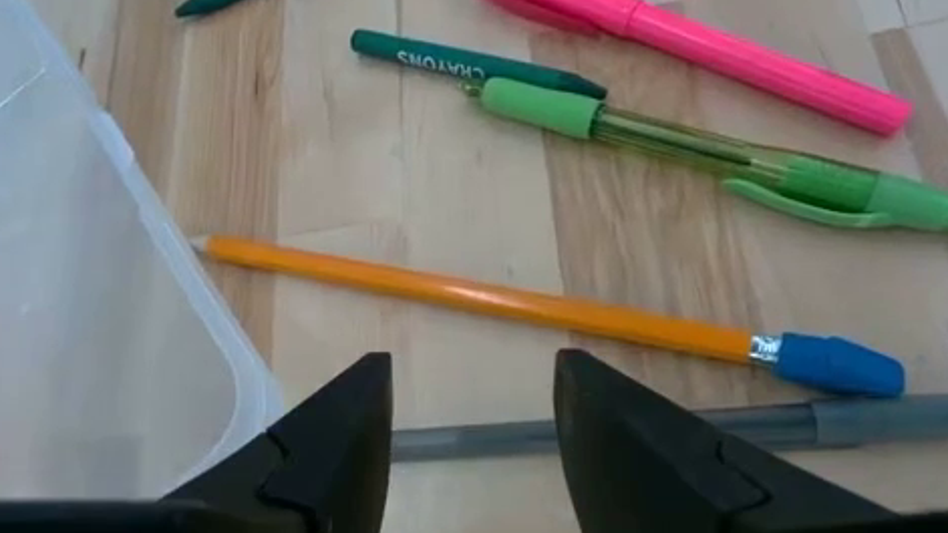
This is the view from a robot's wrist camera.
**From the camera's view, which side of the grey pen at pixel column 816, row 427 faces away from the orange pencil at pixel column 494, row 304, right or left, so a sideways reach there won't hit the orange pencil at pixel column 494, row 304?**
Right.

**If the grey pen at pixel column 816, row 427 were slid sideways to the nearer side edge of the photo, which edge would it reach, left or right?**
Right.

